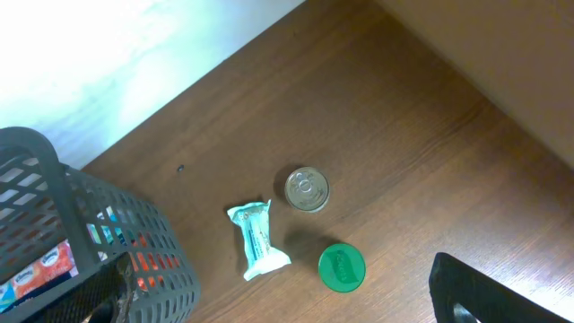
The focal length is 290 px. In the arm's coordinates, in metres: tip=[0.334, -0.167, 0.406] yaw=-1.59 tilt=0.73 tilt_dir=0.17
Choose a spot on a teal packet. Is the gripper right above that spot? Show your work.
Teal packet: at (267, 258)
Where the gripper would land: (324, 251)
Error right in the picture ≈ -0.090 m
Error up in the picture ≈ -0.013 m
Picture right, in the arm's axes = (cos(yaw), sin(yaw)) = (cos(-1.59), sin(-1.59)) = (-0.019, -1.000)
Picture up, in the arm's axes = (-sin(yaw), cos(yaw)) = (1.000, -0.019)
Move = error right × picture right + error up × picture up = -0.090 × (-0.019, -1.000) + (-0.013) × (1.000, -0.019) = (-0.011, 0.090) m
Target = tip + move = (0.334, -0.167) + (-0.011, 0.090) = (0.323, -0.077) m
Distance to move = √((-0.011)² + 0.090²) = 0.091 m
Lined up (within 0.02 m)? 0.091 ≥ 0.02, so no
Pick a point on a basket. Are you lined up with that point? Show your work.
Basket: at (60, 205)
Where the gripper would land: (324, 251)
Error right in the picture ≈ -0.247 m
Error up in the picture ≈ 0.042 m
Picture right, in the arm's axes = (cos(yaw), sin(yaw)) = (cos(-1.59), sin(-1.59)) = (-0.019, -1.000)
Picture up, in the arm's axes = (-sin(yaw), cos(yaw)) = (1.000, -0.019)
Move = error right × picture right + error up × picture up = -0.247 × (-0.019, -1.000) + 0.042 × (1.000, -0.019) = (0.047, 0.246) m
Target = tip + move = (0.334, -0.167) + (0.047, 0.246) = (0.381, 0.079) m
Distance to move = √(0.047² + 0.246²) = 0.250 m
Lined up (within 0.02 m)? 0.250 ≥ 0.02, so no
